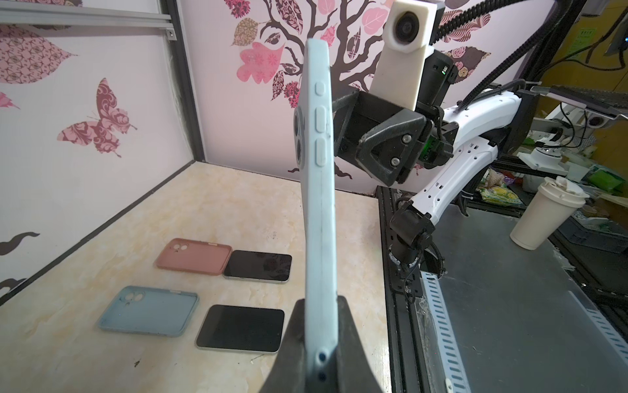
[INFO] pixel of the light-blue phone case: 317,204
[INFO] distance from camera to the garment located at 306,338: garment not visible
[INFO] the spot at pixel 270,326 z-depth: 0.41 meters
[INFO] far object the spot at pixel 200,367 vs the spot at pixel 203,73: the spot at pixel 203,73
